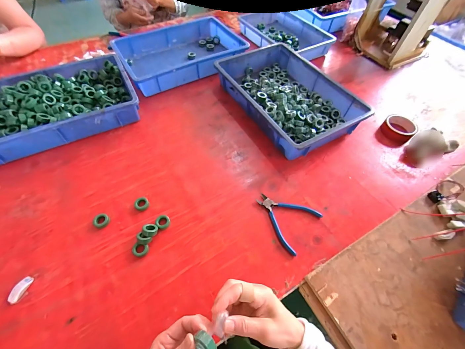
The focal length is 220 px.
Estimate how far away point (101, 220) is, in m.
0.48
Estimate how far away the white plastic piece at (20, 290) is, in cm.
40.7
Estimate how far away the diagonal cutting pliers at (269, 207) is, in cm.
50.8
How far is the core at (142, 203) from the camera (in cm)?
51.1
